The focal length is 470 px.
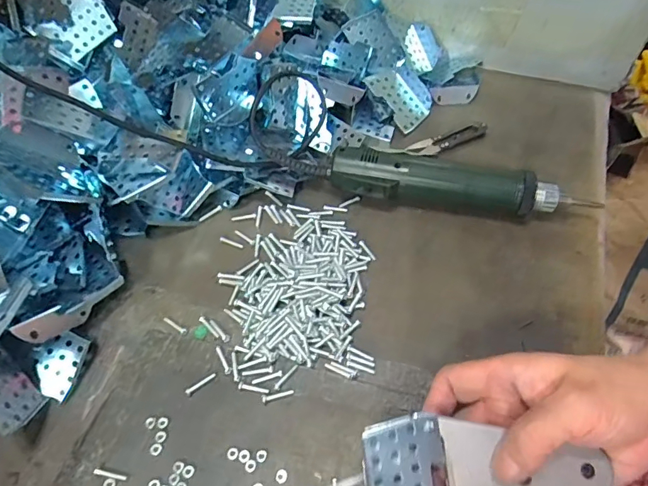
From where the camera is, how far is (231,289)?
397mm

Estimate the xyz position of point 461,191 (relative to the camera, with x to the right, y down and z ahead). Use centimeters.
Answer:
(12.4, -4.7, 41.3)

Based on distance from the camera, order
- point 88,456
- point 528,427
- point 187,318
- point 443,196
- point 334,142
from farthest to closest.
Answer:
point 334,142, point 443,196, point 187,318, point 88,456, point 528,427

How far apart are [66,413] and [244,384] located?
0.405 ft

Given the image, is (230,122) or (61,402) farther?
(230,122)

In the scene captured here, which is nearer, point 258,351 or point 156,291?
point 258,351

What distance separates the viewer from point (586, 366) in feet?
0.816

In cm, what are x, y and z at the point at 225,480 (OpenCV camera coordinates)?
(-6.3, 15.4, 31.2)

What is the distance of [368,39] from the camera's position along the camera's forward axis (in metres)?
0.522

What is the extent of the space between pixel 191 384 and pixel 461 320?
8.34 inches

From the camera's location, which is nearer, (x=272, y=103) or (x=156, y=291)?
(x=156, y=291)

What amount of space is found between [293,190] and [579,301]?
272 mm

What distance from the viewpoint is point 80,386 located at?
0.359 metres

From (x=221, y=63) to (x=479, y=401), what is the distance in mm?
384

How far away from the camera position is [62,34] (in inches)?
19.95

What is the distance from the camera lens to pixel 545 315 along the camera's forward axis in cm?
36.3

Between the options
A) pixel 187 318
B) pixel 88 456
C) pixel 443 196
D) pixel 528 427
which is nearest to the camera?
pixel 528 427

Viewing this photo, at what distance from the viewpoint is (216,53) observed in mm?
467

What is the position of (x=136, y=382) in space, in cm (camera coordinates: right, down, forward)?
(-13.3, 10.0, 35.3)

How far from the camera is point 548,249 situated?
407 mm

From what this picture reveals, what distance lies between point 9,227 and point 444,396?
34.6 cm

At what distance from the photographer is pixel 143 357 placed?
364 millimetres

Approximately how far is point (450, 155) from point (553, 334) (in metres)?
0.211
